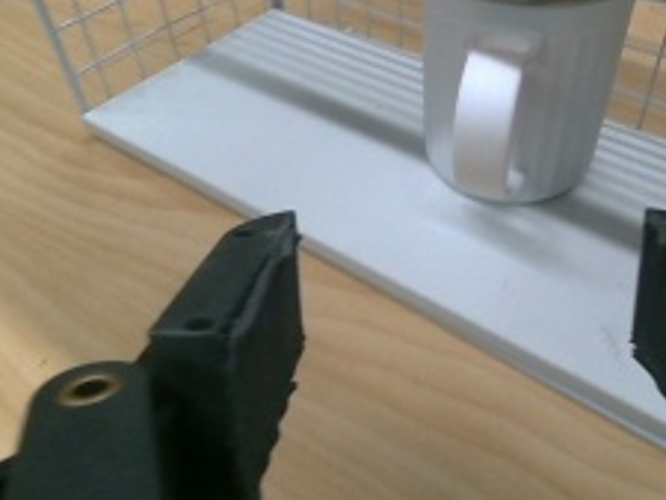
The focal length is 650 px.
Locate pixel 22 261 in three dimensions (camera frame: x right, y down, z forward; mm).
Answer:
(-139, 5, 312)

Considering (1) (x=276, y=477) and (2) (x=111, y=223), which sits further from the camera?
(2) (x=111, y=223)

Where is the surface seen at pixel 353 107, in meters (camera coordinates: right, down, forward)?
(0.012, -0.077, 0.348)

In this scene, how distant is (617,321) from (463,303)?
0.196ft

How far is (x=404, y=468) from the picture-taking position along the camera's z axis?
0.23 m

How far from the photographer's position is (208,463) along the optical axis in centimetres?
7.5

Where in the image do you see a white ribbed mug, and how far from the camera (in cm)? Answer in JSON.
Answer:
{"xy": [525, 57], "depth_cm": 21.2}

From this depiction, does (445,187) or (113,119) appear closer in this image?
(445,187)

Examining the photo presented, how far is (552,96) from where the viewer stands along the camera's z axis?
237 millimetres

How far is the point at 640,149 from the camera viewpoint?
0.999 ft

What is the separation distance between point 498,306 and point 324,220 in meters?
0.09

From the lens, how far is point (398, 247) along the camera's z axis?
0.908 ft

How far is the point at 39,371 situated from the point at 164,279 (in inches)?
2.31

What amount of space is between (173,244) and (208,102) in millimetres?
96

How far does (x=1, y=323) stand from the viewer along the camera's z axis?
288 millimetres

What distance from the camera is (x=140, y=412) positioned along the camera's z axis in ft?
0.21

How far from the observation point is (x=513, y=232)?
0.28 metres

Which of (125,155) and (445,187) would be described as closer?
(445,187)
